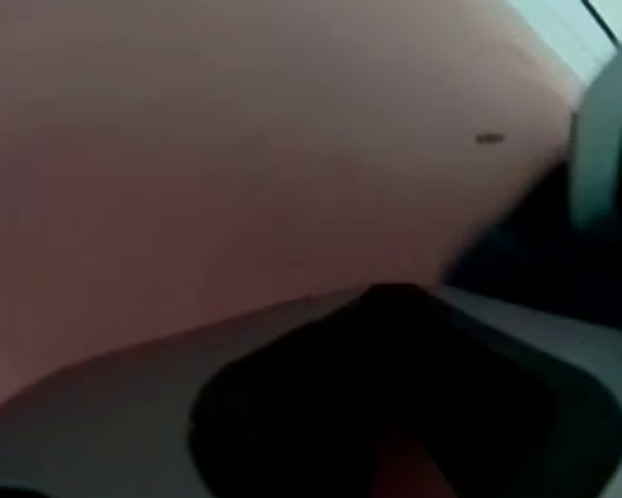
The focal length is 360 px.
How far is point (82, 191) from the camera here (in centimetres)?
9.7

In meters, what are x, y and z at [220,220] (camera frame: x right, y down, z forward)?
(-0.026, -0.007, 0.106)

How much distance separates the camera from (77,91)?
102 millimetres

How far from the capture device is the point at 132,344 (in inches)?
3.66

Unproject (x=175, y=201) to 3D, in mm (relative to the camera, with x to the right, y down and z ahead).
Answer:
(-39, -12, 104)

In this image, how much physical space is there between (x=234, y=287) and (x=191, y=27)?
9.5 centimetres

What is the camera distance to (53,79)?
0.331 ft

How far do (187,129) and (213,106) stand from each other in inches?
0.49

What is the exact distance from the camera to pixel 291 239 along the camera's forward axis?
0.361 feet

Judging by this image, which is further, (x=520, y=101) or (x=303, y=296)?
(x=520, y=101)

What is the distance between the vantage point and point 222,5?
0.124 meters

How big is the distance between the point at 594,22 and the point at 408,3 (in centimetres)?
23.8

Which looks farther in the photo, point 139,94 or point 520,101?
point 520,101

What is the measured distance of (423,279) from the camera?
0.379ft

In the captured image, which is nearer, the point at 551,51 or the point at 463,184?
the point at 463,184

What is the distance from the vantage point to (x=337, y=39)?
13.4 cm

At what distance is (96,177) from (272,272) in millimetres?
56

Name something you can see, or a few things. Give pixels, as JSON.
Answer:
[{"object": "cloth", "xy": [568, 249]}]
